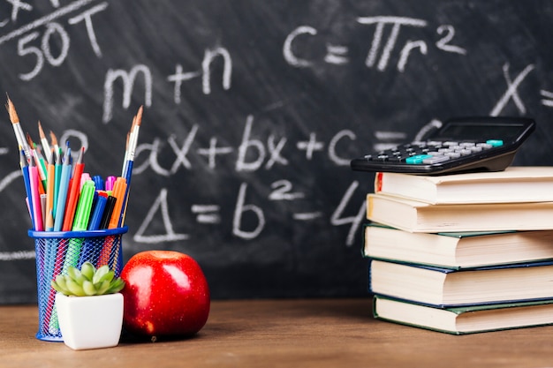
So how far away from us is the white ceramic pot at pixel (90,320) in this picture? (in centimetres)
Depth: 103.3 centimetres.
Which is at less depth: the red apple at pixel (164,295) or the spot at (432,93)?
It looks like the red apple at pixel (164,295) is nearer.
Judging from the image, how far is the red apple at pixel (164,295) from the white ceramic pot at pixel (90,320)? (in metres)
Close to 0.068 metres.
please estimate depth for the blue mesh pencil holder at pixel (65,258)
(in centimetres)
Approximately 107.9 centimetres.
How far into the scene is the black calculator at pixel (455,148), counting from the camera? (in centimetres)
Its depth is about 113.7 centimetres.
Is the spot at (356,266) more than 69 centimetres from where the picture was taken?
yes
